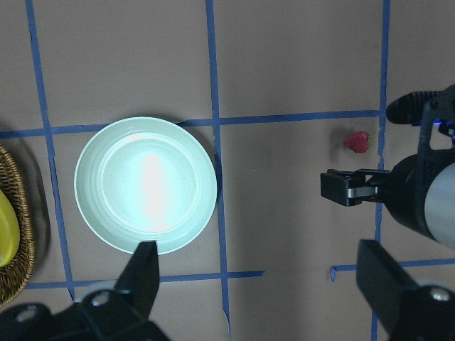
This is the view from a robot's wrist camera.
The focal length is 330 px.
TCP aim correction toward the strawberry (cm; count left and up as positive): [-15.1, 1.4]
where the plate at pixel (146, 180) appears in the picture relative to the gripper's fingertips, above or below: above
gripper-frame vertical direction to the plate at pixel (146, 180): down
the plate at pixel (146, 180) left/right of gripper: left
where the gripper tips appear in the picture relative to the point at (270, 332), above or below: above
